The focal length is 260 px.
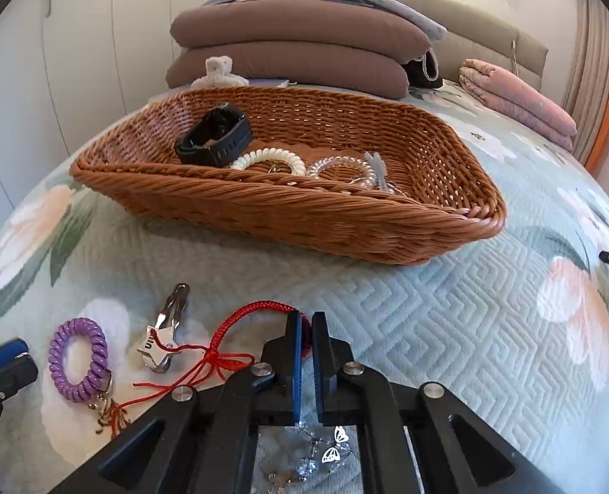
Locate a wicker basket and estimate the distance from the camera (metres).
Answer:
[264,207], 0.115 metres

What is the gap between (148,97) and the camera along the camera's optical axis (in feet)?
3.60

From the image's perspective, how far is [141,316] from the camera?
0.12 metres

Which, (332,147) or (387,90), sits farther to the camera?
(387,90)

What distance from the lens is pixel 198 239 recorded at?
0.547 feet

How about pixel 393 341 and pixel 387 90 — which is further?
pixel 387 90

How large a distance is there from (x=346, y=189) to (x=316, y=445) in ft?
0.37

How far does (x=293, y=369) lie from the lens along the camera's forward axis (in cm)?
7.8

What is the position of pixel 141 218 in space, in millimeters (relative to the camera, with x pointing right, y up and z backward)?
(-133, 24, -180)

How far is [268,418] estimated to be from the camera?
0.208 ft

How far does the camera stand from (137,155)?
0.611 feet

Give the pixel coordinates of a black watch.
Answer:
(216, 139)

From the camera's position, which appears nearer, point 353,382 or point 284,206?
point 353,382

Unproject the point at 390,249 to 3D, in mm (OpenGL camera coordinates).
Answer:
(47, -1, -136)

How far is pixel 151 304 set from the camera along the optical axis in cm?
13.2

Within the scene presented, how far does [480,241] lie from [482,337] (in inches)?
3.64

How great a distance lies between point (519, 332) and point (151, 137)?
346 mm

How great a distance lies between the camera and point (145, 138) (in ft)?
0.63

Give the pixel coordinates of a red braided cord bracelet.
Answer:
[247,313]

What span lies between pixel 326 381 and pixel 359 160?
0.527ft
